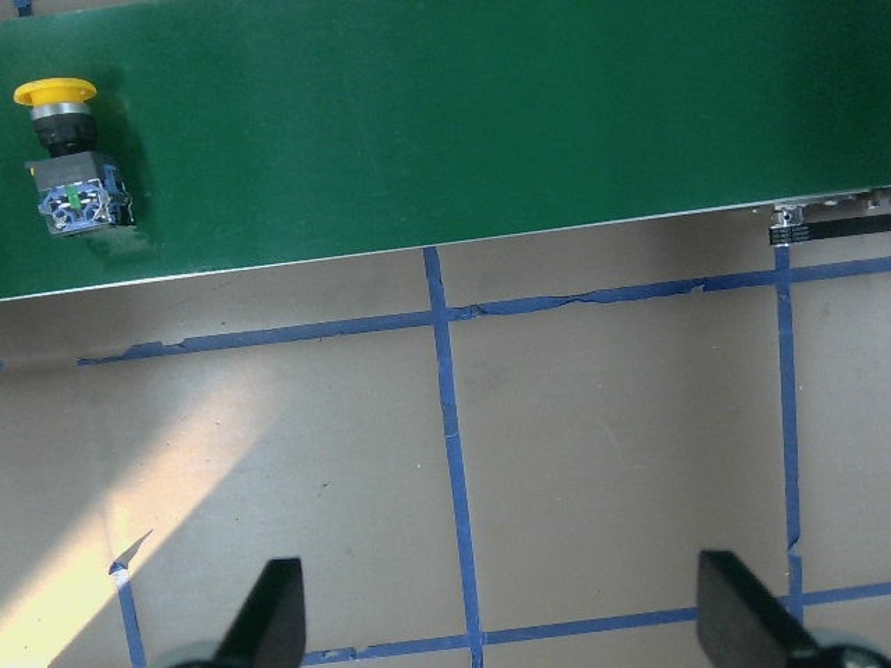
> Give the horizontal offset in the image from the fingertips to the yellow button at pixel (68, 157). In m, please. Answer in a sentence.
The TCP must translate sideways to align with the yellow button at pixel (68, 157), by 0.211 m to the left.
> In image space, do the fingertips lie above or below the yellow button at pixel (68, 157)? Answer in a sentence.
The fingertips appear below the yellow button at pixel (68, 157) in the photo.
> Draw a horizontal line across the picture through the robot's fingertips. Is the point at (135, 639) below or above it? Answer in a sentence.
The point at (135, 639) appears below the robot's fingertips in the picture.
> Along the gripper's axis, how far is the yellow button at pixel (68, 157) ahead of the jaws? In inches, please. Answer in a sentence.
In the pointing direction, the distance still to close between the jaws and the yellow button at pixel (68, 157) is 7.6 in.
